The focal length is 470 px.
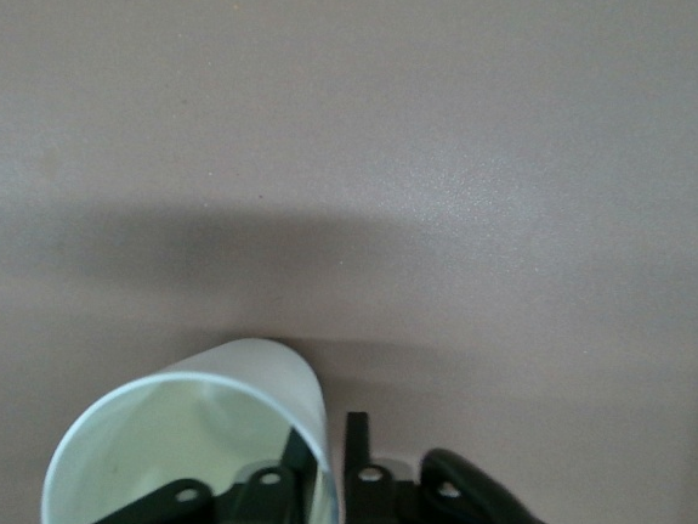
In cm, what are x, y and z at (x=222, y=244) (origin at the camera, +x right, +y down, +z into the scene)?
(-5.2, -0.7, 19.5)

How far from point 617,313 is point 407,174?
0.344 feet

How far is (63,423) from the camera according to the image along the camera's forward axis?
0.661ft

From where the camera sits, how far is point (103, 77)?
192 mm

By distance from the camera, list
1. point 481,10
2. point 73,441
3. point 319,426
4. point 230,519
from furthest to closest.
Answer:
point 481,10 > point 319,426 > point 73,441 > point 230,519

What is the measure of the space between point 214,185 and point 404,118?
0.082 meters

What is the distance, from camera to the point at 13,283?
19.8cm

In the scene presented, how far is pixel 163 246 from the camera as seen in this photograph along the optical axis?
19.6 centimetres

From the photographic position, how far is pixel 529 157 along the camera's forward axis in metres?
0.190

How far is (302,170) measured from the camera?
192mm

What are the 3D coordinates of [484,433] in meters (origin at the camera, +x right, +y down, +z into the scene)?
(0.058, 0.073, 0.197)

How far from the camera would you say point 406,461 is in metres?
0.199

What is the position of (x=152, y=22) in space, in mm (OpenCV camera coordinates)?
(-79, -96, 190)

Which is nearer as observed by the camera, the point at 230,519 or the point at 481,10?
the point at 230,519

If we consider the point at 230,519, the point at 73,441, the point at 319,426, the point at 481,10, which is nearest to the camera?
the point at 230,519

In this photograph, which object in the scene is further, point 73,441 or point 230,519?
point 73,441

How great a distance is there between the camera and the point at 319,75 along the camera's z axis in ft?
0.623

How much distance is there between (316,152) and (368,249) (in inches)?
1.77

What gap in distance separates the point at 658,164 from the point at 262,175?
0.532ft

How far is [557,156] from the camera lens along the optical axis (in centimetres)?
18.9

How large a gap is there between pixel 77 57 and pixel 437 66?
0.146 m

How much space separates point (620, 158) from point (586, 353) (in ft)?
0.267

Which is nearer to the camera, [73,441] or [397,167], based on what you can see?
[73,441]
